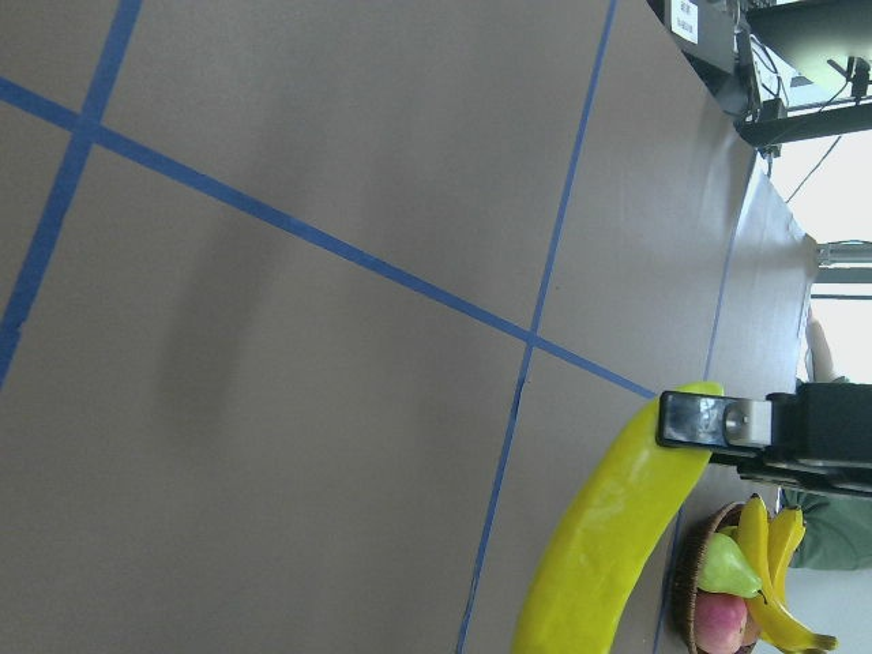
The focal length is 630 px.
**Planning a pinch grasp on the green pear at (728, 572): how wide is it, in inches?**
I'd put it at 2.5 in.

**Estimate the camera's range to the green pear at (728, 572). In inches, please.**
Roughly 30.9 in.

